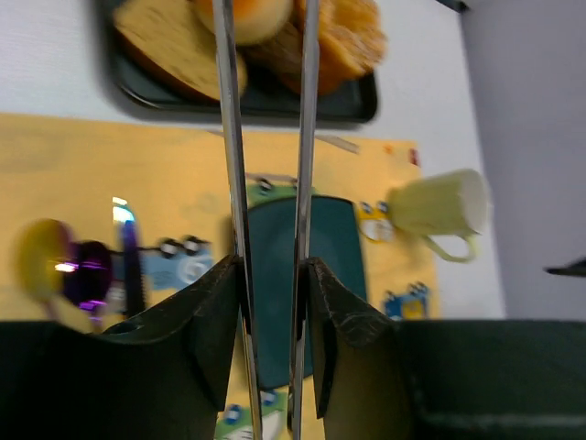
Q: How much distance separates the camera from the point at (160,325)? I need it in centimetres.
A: 7.7
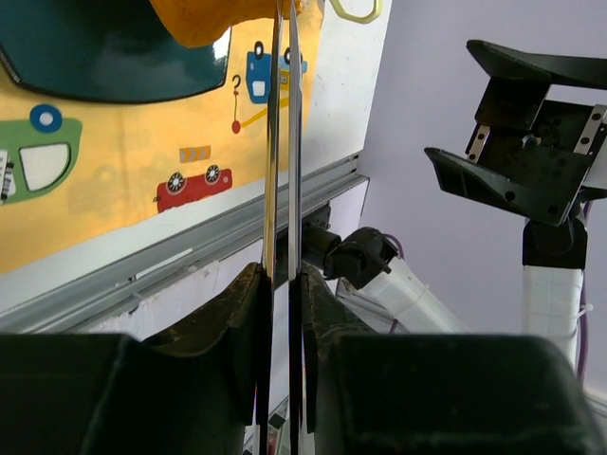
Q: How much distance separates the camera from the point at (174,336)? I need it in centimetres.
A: 7.7
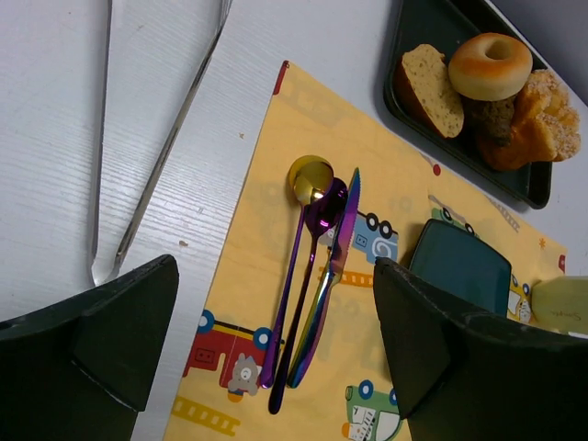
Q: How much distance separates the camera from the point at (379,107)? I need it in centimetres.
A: 39.6
